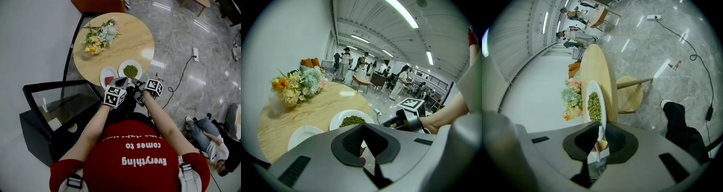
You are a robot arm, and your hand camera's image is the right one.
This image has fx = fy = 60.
How far is the spot at (624, 57) from me, looking through this camera?
A: 21 inches B: 32 inches
B: 32 inches
How far is the spot at (576, 55) from me, looking through this camera?
A: 85 inches B: 50 inches
A: 85 inches
How far is the spot at (554, 92) from me, looking through this camera?
A: 10 inches B: 20 inches C: 40 inches
C: 40 inches
How far is the spot at (551, 109) from me, looking through this camera?
A: 32 inches B: 67 inches
A: 32 inches
